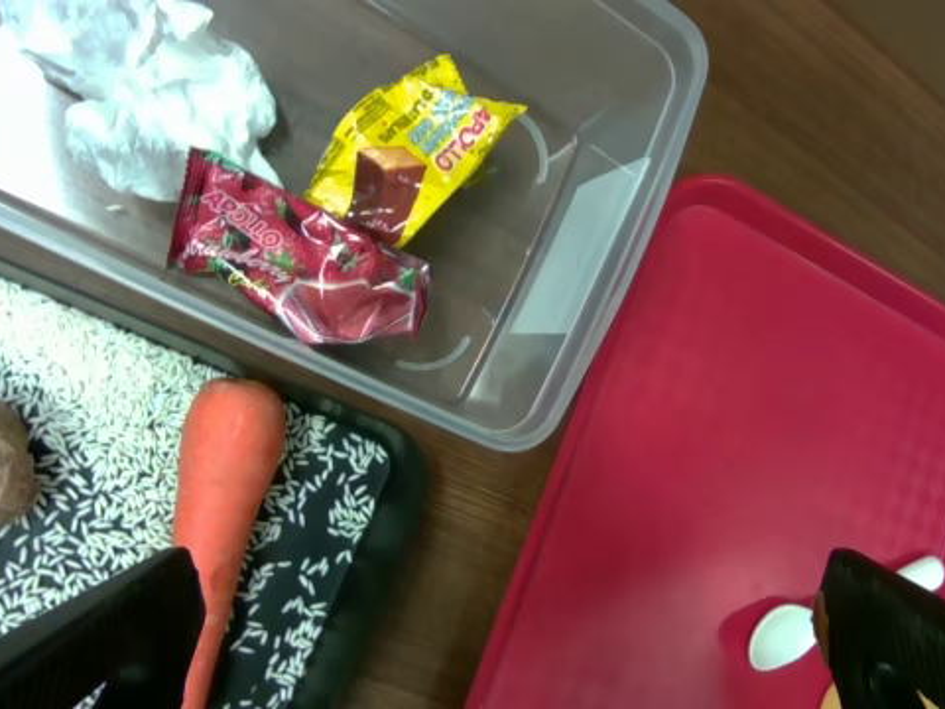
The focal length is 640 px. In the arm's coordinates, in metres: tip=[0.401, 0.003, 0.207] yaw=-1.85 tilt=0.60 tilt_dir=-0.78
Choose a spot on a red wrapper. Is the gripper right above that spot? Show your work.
Red wrapper: at (341, 286)
Spot straight below the gripper: (368, 452)
Gap right in the picture ≈ -0.016 m
Gap up in the picture ≈ 0.071 m
Picture right, in the arm's axes = (cos(yaw), sin(yaw)) = (cos(-1.85), sin(-1.85)) = (-0.276, -0.961)
Picture up, in the arm's axes = (-sin(yaw), cos(yaw)) = (0.961, -0.276)
Move = gap right × picture right + gap up × picture up = -0.016 × (-0.276, -0.961) + 0.071 × (0.961, -0.276) = (0.073, -0.004) m
Goal = tip + move = (0.401, 0.003) + (0.073, -0.004) = (0.474, -0.001) m
Length of the move = √(0.073² + (-0.004)²) = 0.073 m
Lined up (within 0.02 m)? 0.073 ≥ 0.02, so no
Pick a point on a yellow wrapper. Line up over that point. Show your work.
Yellow wrapper: at (420, 130)
Spot straight below the gripper: (368, 452)
Gap right in the picture ≈ 0.016 m
Gap up in the picture ≈ 0.142 m
Picture right, in the arm's axes = (cos(yaw), sin(yaw)) = (cos(-1.85), sin(-1.85)) = (-0.276, -0.961)
Picture up, in the arm's axes = (-sin(yaw), cos(yaw)) = (0.961, -0.276)
Move = gap right × picture right + gap up × picture up = 0.016 × (-0.276, -0.961) + 0.142 × (0.961, -0.276) = (0.132, -0.055) m
Goal = tip + move = (0.401, 0.003) + (0.132, -0.055) = (0.533, -0.052) m
Length of the move = √(0.132² + (-0.055)²) = 0.143 m
Already lined up (within 0.02 m)? 0.143 ≥ 0.02, so no
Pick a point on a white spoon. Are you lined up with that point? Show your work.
White spoon: at (782, 639)
Spot straight below the gripper: (368, 452)
Gap right in the picture ≈ 0.230 m
Gap up in the picture ≈ -0.108 m
Picture right, in the arm's axes = (cos(yaw), sin(yaw)) = (cos(-1.85), sin(-1.85)) = (-0.276, -0.961)
Picture up, in the arm's axes = (-sin(yaw), cos(yaw)) = (0.961, -0.276)
Move = gap right × picture right + gap up × picture up = 0.230 × (-0.276, -0.961) + (-0.108) × (0.961, -0.276) = (-0.167, -0.191) m
Goal = tip + move = (0.401, 0.003) + (-0.167, -0.191) = (0.234, -0.188) m
Length of the move = √((-0.167)² + (-0.191)²) = 0.254 m
Lined up (within 0.02 m)? 0.254 ≥ 0.02, so no
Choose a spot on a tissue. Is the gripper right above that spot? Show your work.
Tissue: at (166, 79)
Spot straight below the gripper: (368, 452)
Gap right in the picture ≈ -0.084 m
Gap up in the picture ≈ 0.149 m
Picture right, in the arm's axes = (cos(yaw), sin(yaw)) = (cos(-1.85), sin(-1.85)) = (-0.276, -0.961)
Picture up, in the arm's axes = (-sin(yaw), cos(yaw)) = (0.961, -0.276)
Move = gap right × picture right + gap up × picture up = -0.084 × (-0.276, -0.961) + 0.149 × (0.961, -0.276) = (0.166, 0.040) m
Goal = tip + move = (0.401, 0.003) + (0.166, 0.040) = (0.567, 0.043) m
Length of the move = √(0.166² + 0.040²) = 0.171 m
Lined up (within 0.02 m)? 0.171 ≥ 0.02, so no
